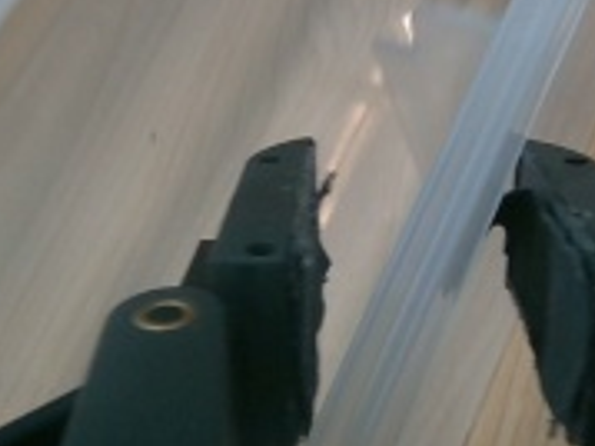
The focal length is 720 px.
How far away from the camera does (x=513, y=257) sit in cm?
9.8

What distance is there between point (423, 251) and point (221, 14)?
0.157 metres

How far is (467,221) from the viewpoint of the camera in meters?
0.088

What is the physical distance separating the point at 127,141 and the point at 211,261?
14.5 cm

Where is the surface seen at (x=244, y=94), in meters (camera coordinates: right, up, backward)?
(-0.015, 0.037, -0.210)

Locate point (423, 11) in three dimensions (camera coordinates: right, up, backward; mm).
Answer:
(37, 61, -203)

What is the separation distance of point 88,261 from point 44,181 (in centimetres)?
3.3

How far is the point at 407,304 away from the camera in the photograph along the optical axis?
0.288ft

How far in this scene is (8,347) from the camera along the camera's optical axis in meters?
0.202

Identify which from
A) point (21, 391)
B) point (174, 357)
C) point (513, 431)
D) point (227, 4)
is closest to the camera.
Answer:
point (174, 357)

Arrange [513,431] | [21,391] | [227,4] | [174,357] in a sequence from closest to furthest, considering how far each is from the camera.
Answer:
1. [174,357]
2. [513,431]
3. [21,391]
4. [227,4]

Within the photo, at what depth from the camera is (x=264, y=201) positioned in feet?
0.305

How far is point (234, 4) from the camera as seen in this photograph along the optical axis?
0.740 feet

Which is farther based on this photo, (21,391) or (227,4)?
(227,4)

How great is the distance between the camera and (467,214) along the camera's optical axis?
3.47 inches

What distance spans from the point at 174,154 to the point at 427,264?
5.26 inches

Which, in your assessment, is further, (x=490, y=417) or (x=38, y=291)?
(x=38, y=291)

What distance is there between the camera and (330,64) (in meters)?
0.206

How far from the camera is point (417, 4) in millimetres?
205

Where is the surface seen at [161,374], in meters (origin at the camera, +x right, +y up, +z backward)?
(-0.012, -0.014, -0.068)

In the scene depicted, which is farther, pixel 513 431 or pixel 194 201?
pixel 194 201

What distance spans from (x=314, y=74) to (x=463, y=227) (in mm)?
126
